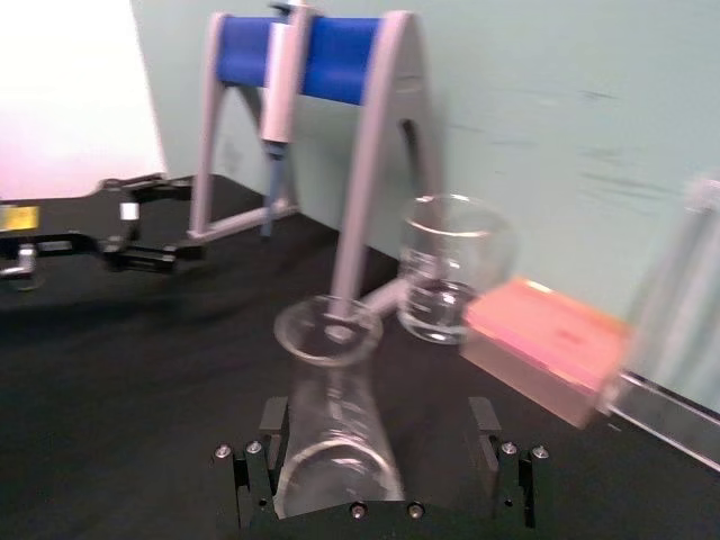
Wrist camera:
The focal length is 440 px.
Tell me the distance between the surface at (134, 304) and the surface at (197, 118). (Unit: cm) Approximately 51.5cm
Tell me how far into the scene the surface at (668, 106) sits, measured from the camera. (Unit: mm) Approximately 303mm
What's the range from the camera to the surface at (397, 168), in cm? Approximately 50.8cm
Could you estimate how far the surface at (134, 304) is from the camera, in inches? Approximately 18.4in
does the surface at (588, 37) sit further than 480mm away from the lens No
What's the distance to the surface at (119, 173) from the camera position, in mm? Approximately 1017mm
